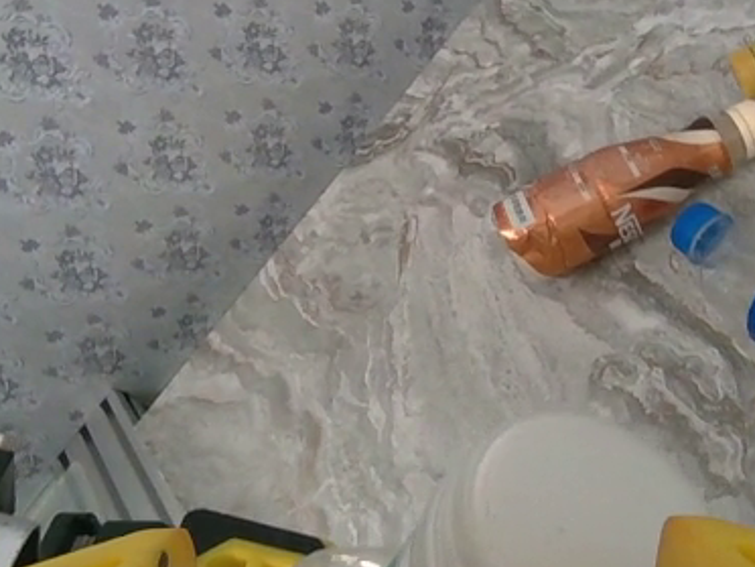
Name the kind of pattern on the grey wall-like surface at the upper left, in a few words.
a floral pattern
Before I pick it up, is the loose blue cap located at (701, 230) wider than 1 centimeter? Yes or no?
yes
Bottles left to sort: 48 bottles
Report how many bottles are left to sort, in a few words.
48 bottles
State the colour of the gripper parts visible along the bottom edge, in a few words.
yellow and black
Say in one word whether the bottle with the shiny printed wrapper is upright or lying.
Lying
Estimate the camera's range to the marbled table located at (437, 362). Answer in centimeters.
52.6 centimeters
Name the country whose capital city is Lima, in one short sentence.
Lima is the capital of Peru.
